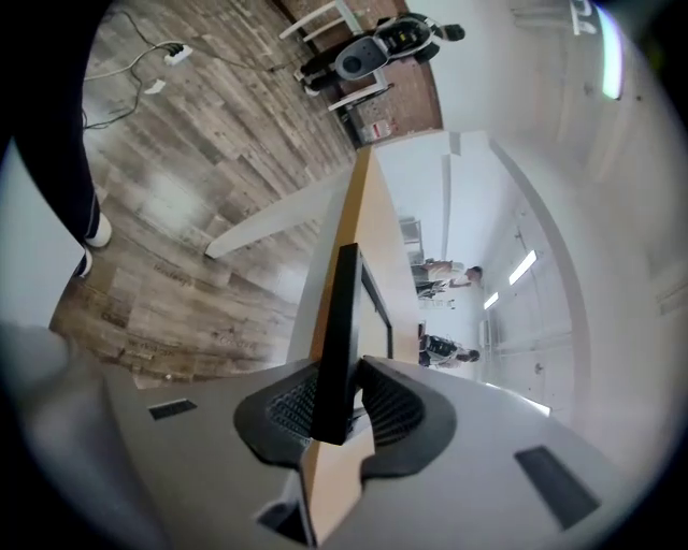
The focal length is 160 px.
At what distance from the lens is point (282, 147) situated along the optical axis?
0.939 metres

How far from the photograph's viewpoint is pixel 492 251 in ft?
13.398

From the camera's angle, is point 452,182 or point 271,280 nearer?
point 271,280

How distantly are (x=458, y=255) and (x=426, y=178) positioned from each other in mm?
3092

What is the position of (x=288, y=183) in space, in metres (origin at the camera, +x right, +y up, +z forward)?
(-0.418, 0.661, 1.023)

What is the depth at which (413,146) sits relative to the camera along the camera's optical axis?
2315 millimetres

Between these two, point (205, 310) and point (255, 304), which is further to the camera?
point (255, 304)

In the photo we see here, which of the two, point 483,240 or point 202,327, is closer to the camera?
point 202,327

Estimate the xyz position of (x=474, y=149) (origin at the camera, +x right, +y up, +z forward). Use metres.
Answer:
(2.207, 2.204, 1.958)

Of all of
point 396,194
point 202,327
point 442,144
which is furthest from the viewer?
point 396,194

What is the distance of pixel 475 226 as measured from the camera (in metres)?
3.504

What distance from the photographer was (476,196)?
276.7cm

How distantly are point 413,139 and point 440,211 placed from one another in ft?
6.292

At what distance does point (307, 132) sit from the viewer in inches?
45.87

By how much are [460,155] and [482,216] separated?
1.797 meters

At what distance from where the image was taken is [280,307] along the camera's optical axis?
897 mm

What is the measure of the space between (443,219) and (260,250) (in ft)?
14.297

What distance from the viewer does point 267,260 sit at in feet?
2.700

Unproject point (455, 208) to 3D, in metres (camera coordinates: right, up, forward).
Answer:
(2.551, 1.602, 3.287)

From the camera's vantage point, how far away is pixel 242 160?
2.275 ft

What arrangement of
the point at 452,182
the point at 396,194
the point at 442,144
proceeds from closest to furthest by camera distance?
the point at 442,144
the point at 452,182
the point at 396,194

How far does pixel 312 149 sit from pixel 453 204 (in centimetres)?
343.6

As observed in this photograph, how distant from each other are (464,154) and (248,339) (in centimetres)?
385.4
